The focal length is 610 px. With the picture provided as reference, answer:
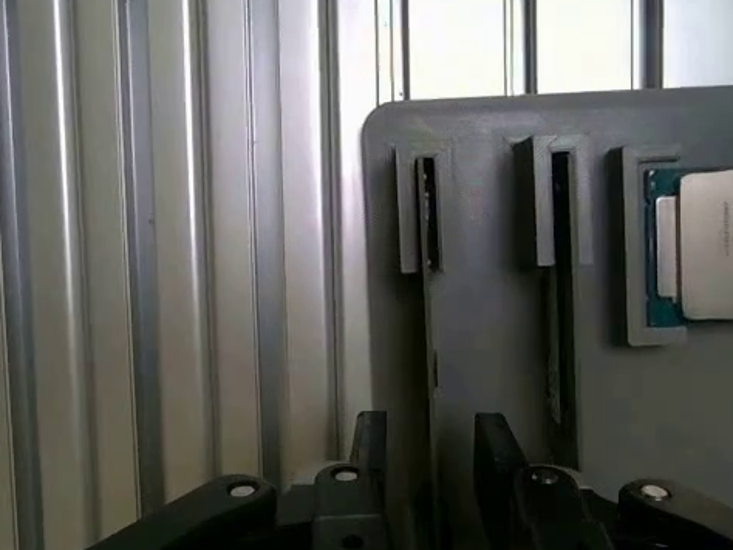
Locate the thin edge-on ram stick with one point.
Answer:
(430, 328)

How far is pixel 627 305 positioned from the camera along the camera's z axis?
0.174 metres

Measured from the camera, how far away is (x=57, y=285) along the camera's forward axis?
19.4 cm

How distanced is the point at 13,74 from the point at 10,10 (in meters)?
0.021

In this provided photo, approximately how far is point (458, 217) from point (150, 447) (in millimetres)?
122

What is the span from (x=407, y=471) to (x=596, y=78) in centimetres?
13.6

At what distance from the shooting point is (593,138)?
0.180m

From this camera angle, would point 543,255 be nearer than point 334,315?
Yes

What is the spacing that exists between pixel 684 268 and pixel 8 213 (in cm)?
20.5

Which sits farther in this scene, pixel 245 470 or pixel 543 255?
pixel 245 470

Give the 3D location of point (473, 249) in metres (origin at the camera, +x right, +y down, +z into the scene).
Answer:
(0.033, -0.008, 0.184)

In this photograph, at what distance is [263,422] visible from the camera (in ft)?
0.643

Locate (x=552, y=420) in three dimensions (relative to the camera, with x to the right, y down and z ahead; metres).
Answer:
(0.056, 0.044, 0.182)

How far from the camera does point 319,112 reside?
0.619 ft

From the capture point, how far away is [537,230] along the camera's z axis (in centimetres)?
16.1

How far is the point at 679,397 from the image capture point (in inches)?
7.32

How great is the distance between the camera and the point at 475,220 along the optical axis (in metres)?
0.183
